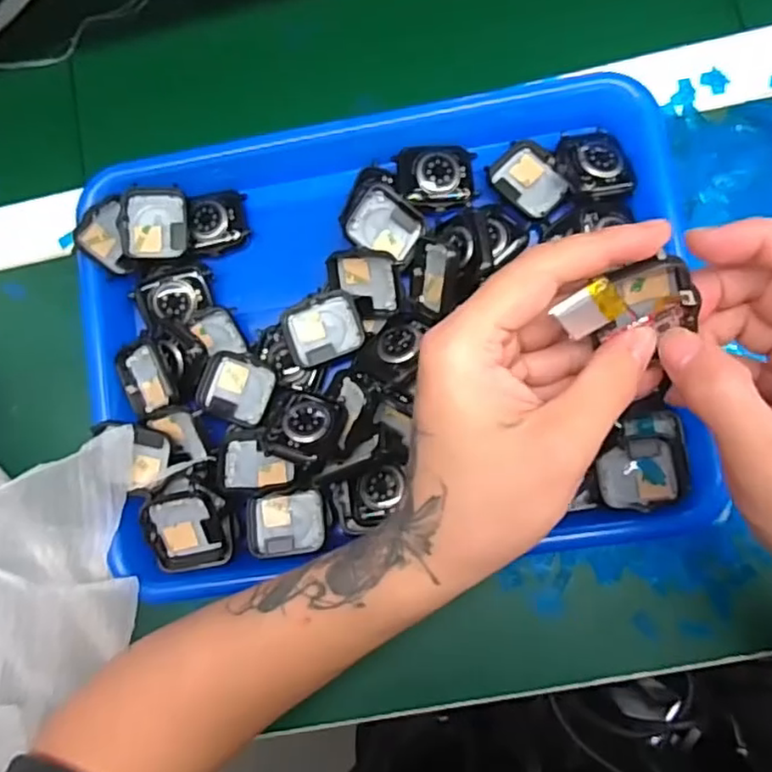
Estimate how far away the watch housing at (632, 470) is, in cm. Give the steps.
Endpoints: (596, 474), (676, 474)
Real size: about 4.2 cm
Size in pixels = 676 - 596 = 80 px
Focal length: about 630 px
Distance from the camera = focal length * real size / size in pixels = 630 * 4.2 / 80 = 33.1 cm
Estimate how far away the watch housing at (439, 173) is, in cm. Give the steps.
Endpoints: (395, 176), (472, 176)
Real size: about 4.4 cm
Size in pixels = 472 - 395 = 77 px
Distance from the camera = focal length * real size / size in pixels = 630 * 4.4 / 77 = 36.0 cm
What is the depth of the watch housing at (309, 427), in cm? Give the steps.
Endpoints: (264, 427), (343, 427)
Real size: about 4.3 cm
Size in pixels = 343 - 264 = 79 px
Distance from the camera = focal length * real size / size in pixels = 630 * 4.3 / 79 = 34.3 cm
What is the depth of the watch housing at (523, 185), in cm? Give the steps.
Endpoints: (502, 155), (558, 206)
Real size: about 4.3 cm
Size in pixels = sqrt((558 - 502)^2 + (206 - 155)^2) = 76 px
Distance from the camera = focal length * real size / size in pixels = 630 * 4.3 / 76 = 35.6 cm
